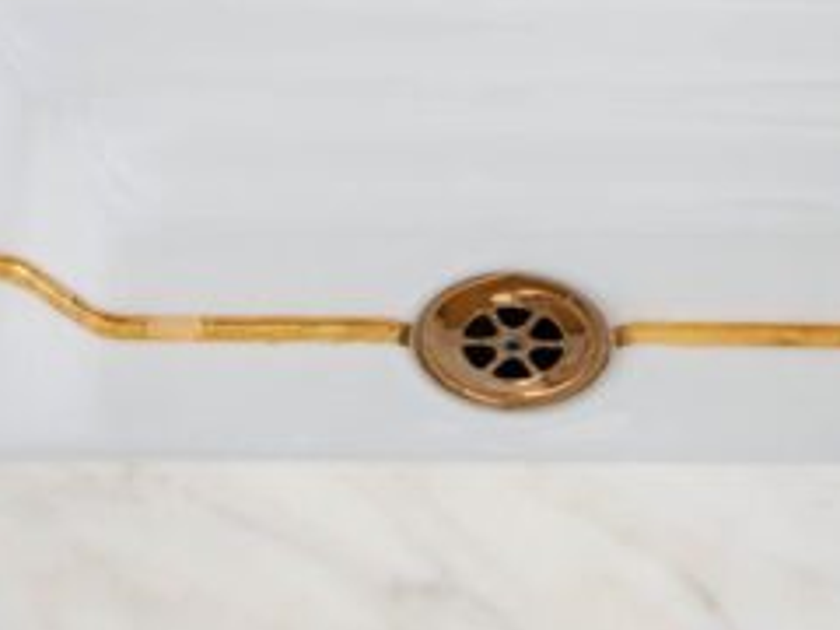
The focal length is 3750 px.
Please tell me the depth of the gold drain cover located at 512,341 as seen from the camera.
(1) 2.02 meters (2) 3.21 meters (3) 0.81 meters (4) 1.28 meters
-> 4
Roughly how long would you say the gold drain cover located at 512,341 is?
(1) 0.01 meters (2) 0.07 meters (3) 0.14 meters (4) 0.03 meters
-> 2
